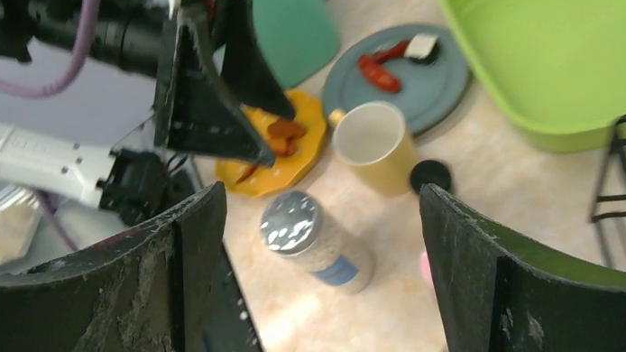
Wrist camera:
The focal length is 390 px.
Prompt: For the teal plate at (427,99) to come early in a sideways sweep across the picture, which side should the sweep start on, right or left?
Response: right

Prompt: If the image is split into two equal columns numbered 0 and 1 from the right, which holds the teal plate at (427,99), column 1 or column 0?
Response: column 0

Prompt: Suppose a grasp at the current spot misses the yellow mug at (373,146). Seen from the camera, which side of the yellow mug at (373,146) did the empty grasp land on, right or left?
Response: left

